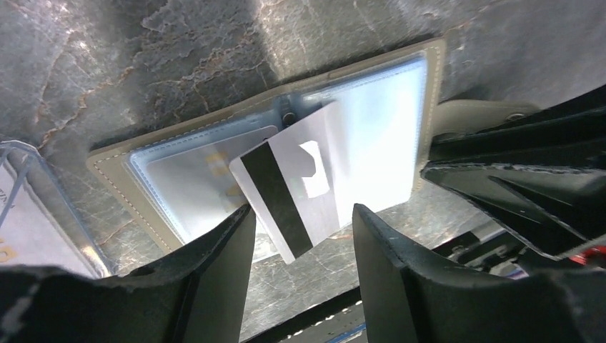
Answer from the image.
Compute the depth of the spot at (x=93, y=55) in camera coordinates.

10.0 cm

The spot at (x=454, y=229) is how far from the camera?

27.8 cm

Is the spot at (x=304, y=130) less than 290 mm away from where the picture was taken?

yes

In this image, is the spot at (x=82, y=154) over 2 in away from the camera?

yes

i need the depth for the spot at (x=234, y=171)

12.9 cm

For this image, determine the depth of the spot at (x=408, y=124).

16.1 cm

